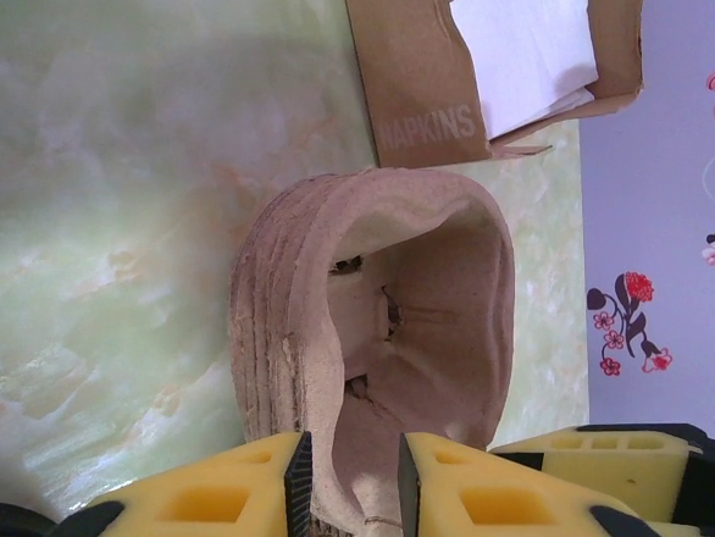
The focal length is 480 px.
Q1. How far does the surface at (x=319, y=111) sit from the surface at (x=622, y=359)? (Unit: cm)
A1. Around 44.0 cm

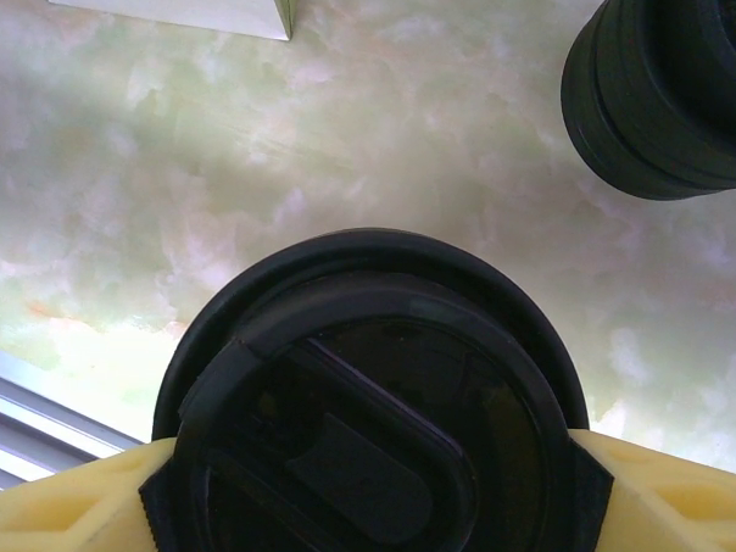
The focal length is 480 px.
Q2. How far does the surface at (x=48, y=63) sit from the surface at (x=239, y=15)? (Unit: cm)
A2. Around 9.4 cm

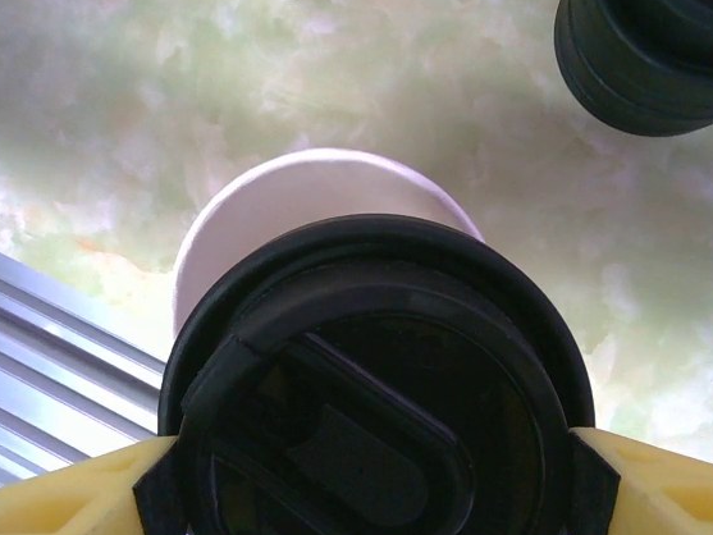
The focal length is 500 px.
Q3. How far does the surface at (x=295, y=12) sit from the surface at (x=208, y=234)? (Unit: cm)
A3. Around 15.0 cm

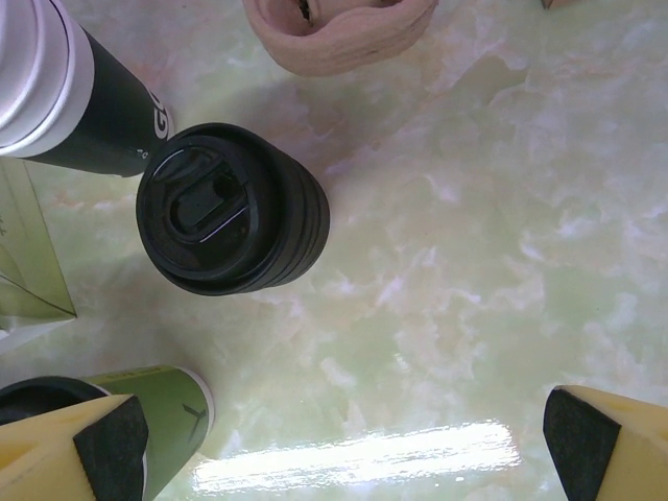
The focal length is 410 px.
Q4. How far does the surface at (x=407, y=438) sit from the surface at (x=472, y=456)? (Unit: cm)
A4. Around 4.1 cm

